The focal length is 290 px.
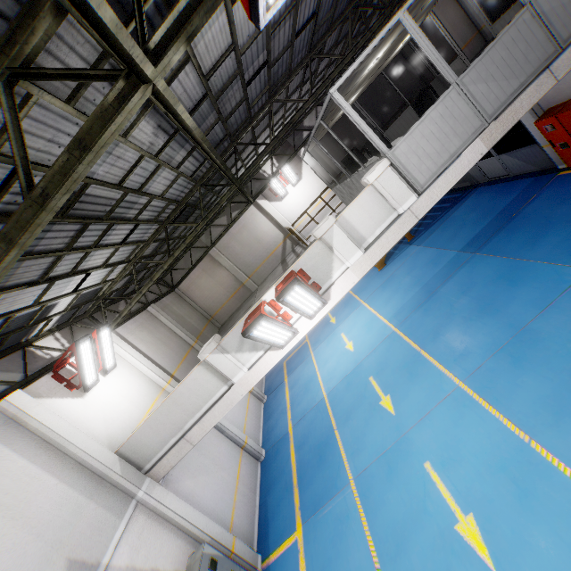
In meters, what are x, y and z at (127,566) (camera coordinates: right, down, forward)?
(-3.38, 6.00, 6.10)

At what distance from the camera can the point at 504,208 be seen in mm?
11273

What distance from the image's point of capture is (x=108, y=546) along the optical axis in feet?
20.1

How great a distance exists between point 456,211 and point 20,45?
1603cm

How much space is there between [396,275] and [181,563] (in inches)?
519

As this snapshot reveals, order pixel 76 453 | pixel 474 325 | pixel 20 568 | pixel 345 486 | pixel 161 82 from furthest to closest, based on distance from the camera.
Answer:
1. pixel 474 325
2. pixel 345 486
3. pixel 76 453
4. pixel 20 568
5. pixel 161 82

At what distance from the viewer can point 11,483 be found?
5766mm

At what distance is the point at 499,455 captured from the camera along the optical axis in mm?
5555

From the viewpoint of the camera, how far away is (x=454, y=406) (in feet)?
22.9

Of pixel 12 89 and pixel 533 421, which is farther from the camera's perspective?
pixel 533 421

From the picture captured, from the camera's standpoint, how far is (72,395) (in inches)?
319

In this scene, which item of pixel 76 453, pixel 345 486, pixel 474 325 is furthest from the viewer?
pixel 474 325

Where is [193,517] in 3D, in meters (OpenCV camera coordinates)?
(-2.49, 6.27, 7.70)

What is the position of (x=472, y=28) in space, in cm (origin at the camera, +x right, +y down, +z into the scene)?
(1071, -1470, 1636)

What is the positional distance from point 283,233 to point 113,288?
10.1m

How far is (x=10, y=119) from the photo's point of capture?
2.84 m

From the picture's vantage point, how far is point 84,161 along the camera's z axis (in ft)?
9.57

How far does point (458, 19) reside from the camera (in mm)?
16219

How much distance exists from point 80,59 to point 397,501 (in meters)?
9.56

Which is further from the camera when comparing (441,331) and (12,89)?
(441,331)

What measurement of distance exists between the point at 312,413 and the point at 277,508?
10.9 ft

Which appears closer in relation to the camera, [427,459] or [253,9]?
[253,9]

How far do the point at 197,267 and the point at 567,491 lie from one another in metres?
17.7
